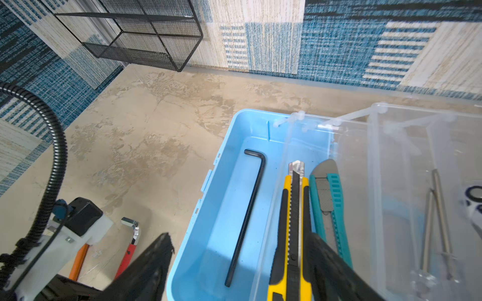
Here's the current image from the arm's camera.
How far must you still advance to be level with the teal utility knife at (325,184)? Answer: About 92 millimetres, forward only.
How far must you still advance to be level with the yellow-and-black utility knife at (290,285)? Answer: About 24 millimetres, forward only.
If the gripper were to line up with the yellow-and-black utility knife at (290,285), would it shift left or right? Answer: Should be right.
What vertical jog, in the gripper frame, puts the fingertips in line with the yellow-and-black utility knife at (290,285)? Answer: Go 88 millimetres down.
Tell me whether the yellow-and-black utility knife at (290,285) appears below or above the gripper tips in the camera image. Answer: In the camera image, the yellow-and-black utility knife at (290,285) is below the gripper tips.
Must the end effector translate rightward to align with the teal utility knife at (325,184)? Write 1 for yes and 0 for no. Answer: 1
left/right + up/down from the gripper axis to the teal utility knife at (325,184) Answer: It's 101 millimetres right and 34 millimetres down in the gripper's frame.
